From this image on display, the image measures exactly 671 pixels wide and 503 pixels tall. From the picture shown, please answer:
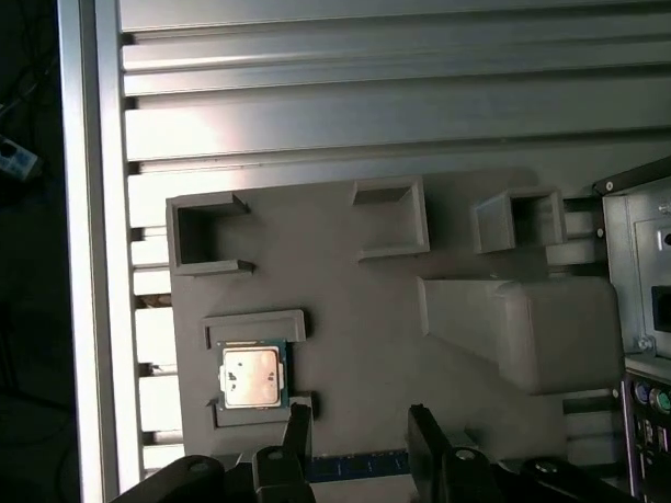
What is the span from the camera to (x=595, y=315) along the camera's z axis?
0.363 ft

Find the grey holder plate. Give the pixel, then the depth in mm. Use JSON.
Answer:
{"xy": [354, 294], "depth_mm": 248}

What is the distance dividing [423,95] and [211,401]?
21.7 cm

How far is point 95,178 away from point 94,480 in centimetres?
17.6

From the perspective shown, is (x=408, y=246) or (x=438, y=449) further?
(x=408, y=246)

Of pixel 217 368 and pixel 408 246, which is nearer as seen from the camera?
pixel 408 246

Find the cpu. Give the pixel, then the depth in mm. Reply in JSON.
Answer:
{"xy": [249, 376], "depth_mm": 232}

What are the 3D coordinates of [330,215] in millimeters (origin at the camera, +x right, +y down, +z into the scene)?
(-3, -21, 250)

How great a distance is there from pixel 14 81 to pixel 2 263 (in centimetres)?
46.0

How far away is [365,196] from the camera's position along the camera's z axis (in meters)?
0.230

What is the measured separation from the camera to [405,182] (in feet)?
0.703

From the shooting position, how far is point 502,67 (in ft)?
0.869

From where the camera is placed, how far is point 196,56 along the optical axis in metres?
0.262

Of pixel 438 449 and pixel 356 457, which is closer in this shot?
pixel 438 449

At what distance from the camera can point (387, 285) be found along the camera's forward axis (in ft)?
0.817

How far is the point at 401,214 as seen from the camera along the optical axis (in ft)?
0.818

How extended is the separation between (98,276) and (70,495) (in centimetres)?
110.6

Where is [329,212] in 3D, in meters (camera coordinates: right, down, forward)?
(-0.004, -0.023, 0.250)

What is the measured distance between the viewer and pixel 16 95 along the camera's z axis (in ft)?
3.540
